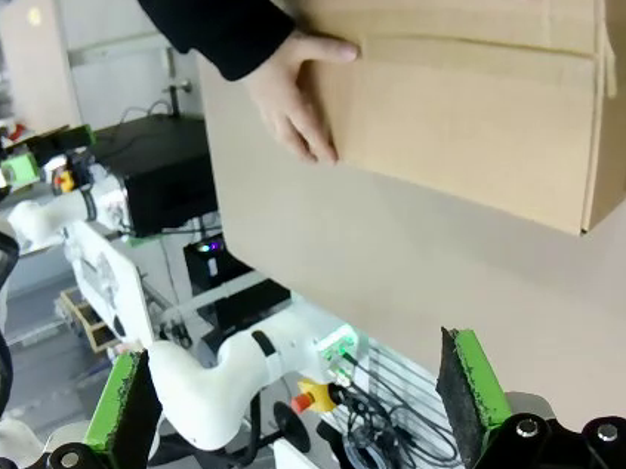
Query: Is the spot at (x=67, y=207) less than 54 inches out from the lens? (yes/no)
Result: no
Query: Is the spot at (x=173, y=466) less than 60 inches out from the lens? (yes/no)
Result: no
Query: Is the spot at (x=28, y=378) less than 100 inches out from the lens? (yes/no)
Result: no
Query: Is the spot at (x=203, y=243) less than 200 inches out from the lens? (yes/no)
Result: yes
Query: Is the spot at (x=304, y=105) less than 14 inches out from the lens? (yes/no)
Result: no
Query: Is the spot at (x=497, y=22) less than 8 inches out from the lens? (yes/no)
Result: no
